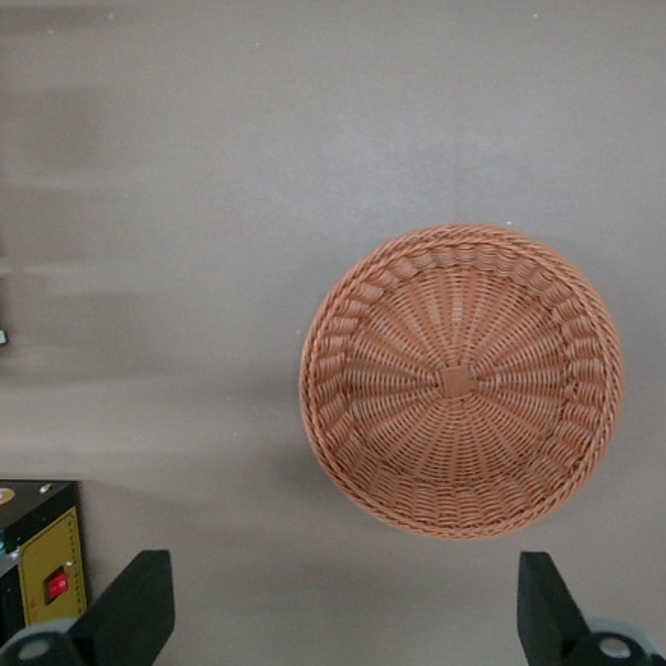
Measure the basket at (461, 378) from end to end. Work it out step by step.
Real size ≈ 28.8 cm
Edges: (301, 381), (621, 381)
Apparent size = 621 − 301 = 320 px
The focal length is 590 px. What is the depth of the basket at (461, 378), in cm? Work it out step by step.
Distance from the camera = focal length × real size ÷ apparent size = 590 × 28.8 ÷ 320 = 53.1 cm
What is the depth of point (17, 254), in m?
0.574
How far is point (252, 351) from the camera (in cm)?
58.7
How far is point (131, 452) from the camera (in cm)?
61.0
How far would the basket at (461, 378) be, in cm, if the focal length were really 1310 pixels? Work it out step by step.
Distance from the camera = focal length × real size ÷ apparent size = 1310 × 28.8 ÷ 320 = 117.9 cm
